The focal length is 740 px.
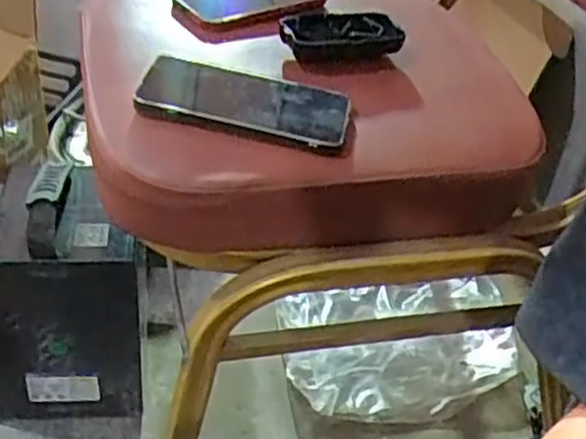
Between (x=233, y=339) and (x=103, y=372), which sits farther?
(x=103, y=372)

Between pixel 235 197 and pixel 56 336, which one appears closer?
pixel 235 197

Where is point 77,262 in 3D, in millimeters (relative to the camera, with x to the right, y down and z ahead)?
(-211, 42, 716)

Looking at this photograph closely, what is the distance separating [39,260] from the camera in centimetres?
70.6

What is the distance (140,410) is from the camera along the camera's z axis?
0.893 meters

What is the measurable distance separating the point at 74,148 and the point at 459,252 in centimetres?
70.9

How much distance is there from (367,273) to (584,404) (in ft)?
0.790

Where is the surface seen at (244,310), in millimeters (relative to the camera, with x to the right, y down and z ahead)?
(-38, 70, 567)

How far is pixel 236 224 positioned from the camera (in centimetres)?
53.8

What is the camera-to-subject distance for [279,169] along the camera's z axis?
52.3cm

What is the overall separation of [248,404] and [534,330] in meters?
0.627

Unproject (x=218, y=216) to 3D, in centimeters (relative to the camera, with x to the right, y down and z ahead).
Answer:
(-5.4, -0.2, 52.9)

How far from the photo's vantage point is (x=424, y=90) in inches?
25.40

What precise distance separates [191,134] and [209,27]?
12.4 centimetres

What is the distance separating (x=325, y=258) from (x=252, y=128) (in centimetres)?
11.6

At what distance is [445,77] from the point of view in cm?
65.8

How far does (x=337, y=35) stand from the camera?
2.125 feet

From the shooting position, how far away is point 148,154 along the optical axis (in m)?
0.524

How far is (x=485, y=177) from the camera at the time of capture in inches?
23.17

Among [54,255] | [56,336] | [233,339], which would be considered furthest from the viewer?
[56,336]

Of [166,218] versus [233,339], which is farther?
[233,339]

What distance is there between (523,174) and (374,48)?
17.0 centimetres

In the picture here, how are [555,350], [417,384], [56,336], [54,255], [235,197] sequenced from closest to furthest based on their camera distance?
[555,350]
[235,197]
[54,255]
[56,336]
[417,384]
